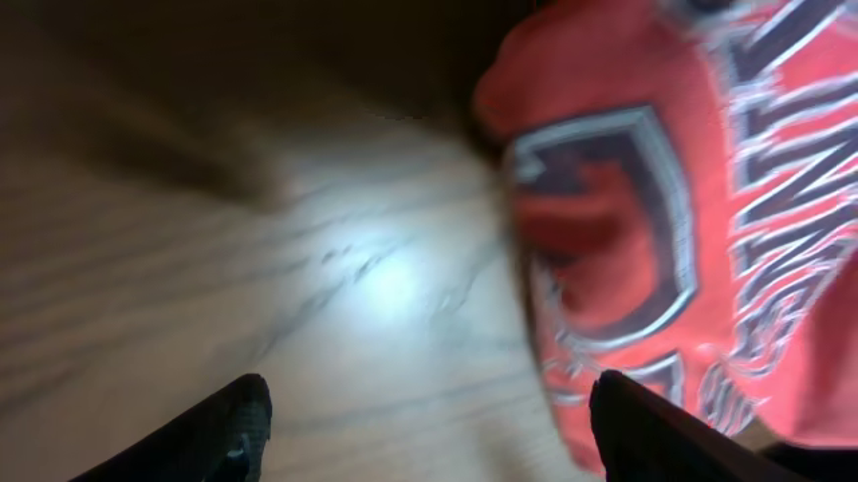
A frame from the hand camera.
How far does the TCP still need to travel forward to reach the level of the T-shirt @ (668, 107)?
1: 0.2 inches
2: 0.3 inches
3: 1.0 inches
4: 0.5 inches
3
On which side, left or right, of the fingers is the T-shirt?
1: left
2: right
2
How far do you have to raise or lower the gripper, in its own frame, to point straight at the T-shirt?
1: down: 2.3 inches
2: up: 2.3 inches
2
